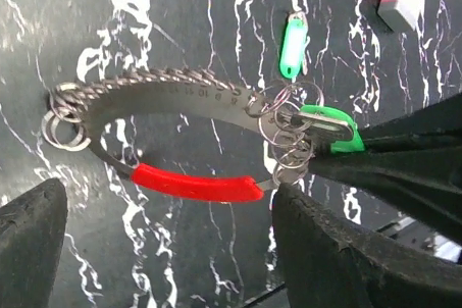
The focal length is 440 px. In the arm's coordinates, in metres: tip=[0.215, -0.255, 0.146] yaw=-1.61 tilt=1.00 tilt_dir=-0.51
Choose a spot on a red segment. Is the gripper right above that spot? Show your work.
Red segment: at (196, 184)
Where the gripper would land: (38, 163)
Error right in the image ~ 0.067 m
Error up in the image ~ -0.009 m
Image right, in the arm's axes = (cos(yaw), sin(yaw)) = (cos(-1.61), sin(-1.61)) = (-0.039, -0.999)
Image up, in the arm's axes = (-sin(yaw), cos(yaw)) = (0.999, -0.039)
Move = error right * image right + error up * image up = 0.067 * (-0.039, -0.999) + (-0.009) * (0.999, -0.039) = (-0.012, -0.067) m
Goal = tip + move = (0.215, -0.255) + (-0.012, -0.067) = (0.203, -0.322) m
Distance to move = sqrt((-0.012)**2 + (-0.067)**2) = 0.068 m
Lined up (within 0.02 m)? 0.068 >= 0.02, so no
